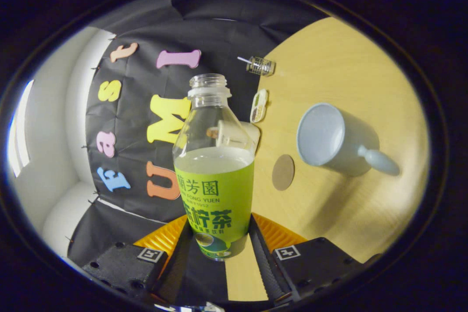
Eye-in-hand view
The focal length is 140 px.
**Question:** Find the true width of the bottle.
**Answer:** 5.5 cm

